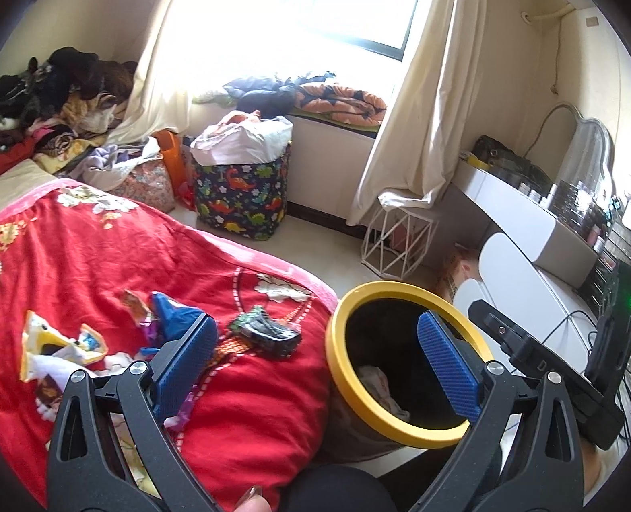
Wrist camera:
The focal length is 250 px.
### how far is it the dark wrapper located at x=270, y=335 to the spot at pixel x=405, y=435
Answer in a sentence.
The segment joining the dark wrapper located at x=270, y=335 and the spot at pixel x=405, y=435 has a length of 6.8 inches.

### nearer the camera? the spot at pixel x=283, y=63 or the dark wrapper located at x=270, y=335
Answer in a sentence.
Of the two, the spot at pixel x=283, y=63 and the dark wrapper located at x=270, y=335, the one nearest the camera is the dark wrapper located at x=270, y=335.

### distance from camera to the spot at pixel x=224, y=211? Answer in a sentence.
The spot at pixel x=224, y=211 lies at roughly 45.3 inches from the camera.

### What's the range from the camera to the spot at pixel x=405, y=435? Answer in a sentence.
The spot at pixel x=405, y=435 appears at a camera distance of 6.9 inches.

### Please tell me the depth of the spot at pixel x=236, y=92 as seen from the camera. Answer in a sentence.
The distance between the lens and the spot at pixel x=236, y=92 is 48.7 inches.

### What distance separates the spot at pixel x=156, y=136 from the camera? Answer in a sentence.
Along the camera's viewing axis, the spot at pixel x=156, y=136 is 44.9 inches out.

### Can you measure the spot at pixel x=224, y=211 to the spot at pixel x=156, y=136? Answer in a sentence.
From the spot at pixel x=224, y=211 to the spot at pixel x=156, y=136 it is 28.0 inches.

### How far away from the viewer does the spot at pixel x=138, y=127 sit? Answer in a sentence.
Relative to the camera, the spot at pixel x=138, y=127 sits at a depth of 42.4 inches.

